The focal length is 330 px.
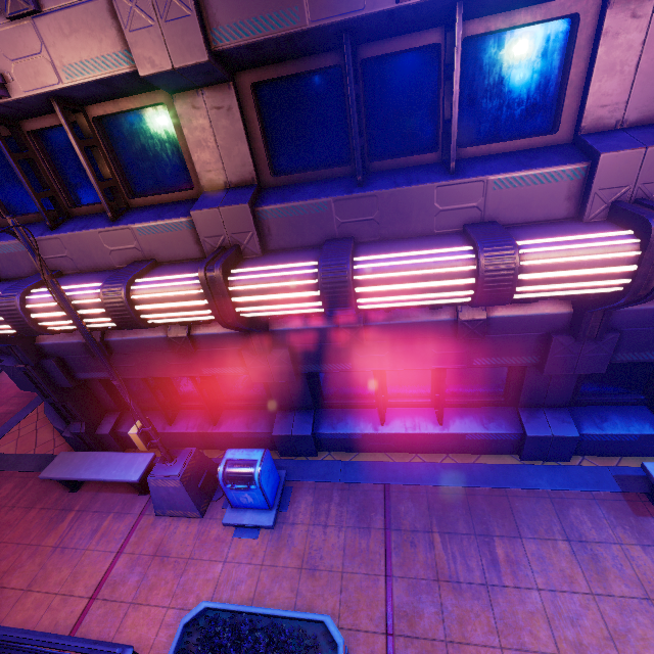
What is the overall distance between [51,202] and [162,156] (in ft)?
7.02

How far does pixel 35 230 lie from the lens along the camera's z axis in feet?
17.9

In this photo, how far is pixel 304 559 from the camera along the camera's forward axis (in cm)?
560

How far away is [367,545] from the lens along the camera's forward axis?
222 inches

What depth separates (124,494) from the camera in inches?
285

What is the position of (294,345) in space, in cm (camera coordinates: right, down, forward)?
(-57, 33, 579)

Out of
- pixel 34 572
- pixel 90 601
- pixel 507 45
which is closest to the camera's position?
pixel 507 45

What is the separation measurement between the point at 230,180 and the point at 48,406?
894cm

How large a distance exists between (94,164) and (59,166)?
0.63 m

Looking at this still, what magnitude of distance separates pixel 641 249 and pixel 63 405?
1047 cm

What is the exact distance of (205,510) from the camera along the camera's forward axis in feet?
21.7

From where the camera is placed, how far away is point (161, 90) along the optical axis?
14.3ft

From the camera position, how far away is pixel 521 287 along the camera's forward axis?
12.4ft

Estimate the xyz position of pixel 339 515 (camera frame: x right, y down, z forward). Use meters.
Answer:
(0.24, 3.53, 6.12)

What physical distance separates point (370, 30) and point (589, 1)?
228 cm

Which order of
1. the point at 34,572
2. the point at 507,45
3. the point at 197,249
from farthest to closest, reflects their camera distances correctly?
the point at 34,572 → the point at 197,249 → the point at 507,45

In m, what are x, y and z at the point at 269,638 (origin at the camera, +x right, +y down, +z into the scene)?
(-0.75, 4.05, 4.25)

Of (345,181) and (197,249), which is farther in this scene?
(197,249)

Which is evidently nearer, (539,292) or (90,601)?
(539,292)

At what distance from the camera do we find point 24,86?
4.07m

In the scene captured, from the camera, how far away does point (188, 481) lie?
6.34 metres

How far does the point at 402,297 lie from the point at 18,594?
842 centimetres

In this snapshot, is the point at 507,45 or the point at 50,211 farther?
the point at 50,211
